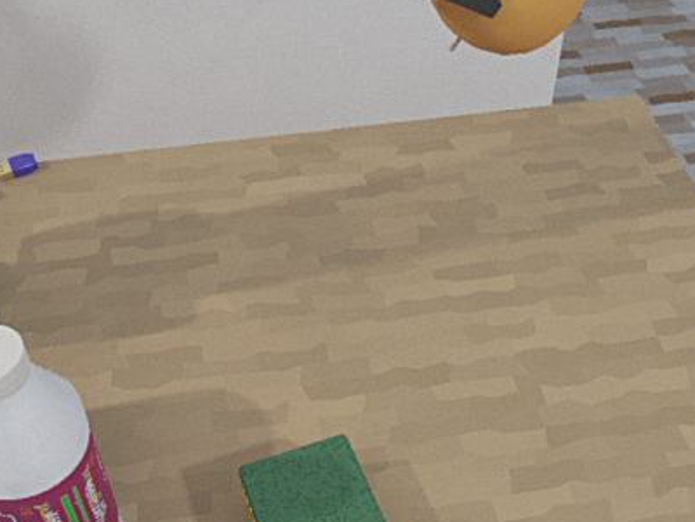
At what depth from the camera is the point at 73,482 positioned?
41.6cm

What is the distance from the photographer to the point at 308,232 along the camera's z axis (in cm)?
64.4

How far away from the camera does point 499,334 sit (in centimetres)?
58.0

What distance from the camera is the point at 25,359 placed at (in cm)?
38.3

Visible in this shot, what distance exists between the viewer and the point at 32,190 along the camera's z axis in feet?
2.217

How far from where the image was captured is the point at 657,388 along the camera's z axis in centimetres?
55.1
